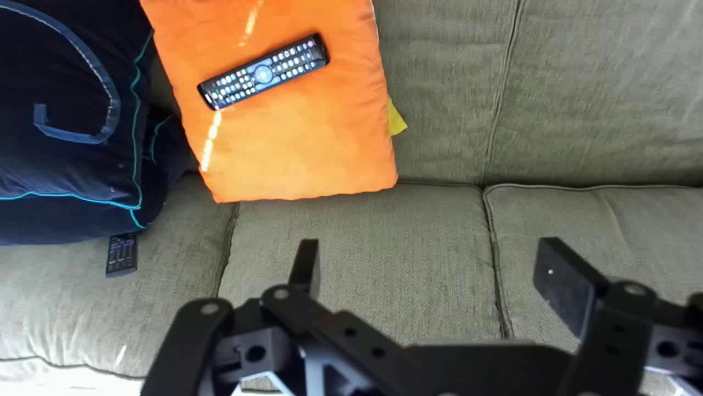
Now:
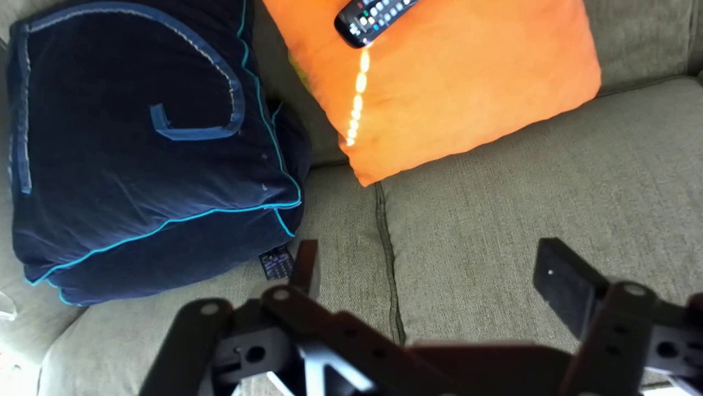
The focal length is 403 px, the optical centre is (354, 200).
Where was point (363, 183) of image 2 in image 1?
[216, 200]
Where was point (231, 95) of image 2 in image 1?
[108, 111]
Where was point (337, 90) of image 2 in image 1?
[195, 131]
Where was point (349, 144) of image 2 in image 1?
[203, 170]
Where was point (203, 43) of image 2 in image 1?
[98, 64]
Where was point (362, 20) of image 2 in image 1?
[214, 94]
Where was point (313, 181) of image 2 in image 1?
[181, 184]
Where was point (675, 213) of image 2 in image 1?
[415, 282]
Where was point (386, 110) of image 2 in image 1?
[230, 156]
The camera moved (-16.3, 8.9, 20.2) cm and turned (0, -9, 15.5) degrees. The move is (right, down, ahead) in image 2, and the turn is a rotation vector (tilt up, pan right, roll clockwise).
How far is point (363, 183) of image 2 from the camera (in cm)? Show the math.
Same point in image 1: (216, 200)
Lens distortion: small
Without the rotation = (216, 200) rotated by (0, 9, -15.5) degrees = (288, 227)
Shift in x = 288 - 363 = -75 px
Pixels from centre = 288 - 354 = -66 px
Depth = (focal length · move right - pixels from centre · move ahead) / shift = (403 · (-16.3) - (-66) · 20.2) / (-75) = (-6568.9 - (-1333.2)) / (-75) = -5235.7 / (-75) = 69.8 cm
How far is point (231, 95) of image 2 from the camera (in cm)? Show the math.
Same point in image 1: (108, 111)
Lens distortion: small
Without the rotation = (108, 111) rotated by (0, 9, -15.5) degrees = (174, 174)
Shift in y = 174 - 95 = 79 px
Pixels from centre = 174 - 200 = -26 px
Depth = (focal length · move down - pixels from centre · move ahead) / shift = (403 · 8.9 - (-26) · 20.2) / 79 = (3586.7 - (-525.2)) / 79 = 4111.9 / 79 = 52.0 cm
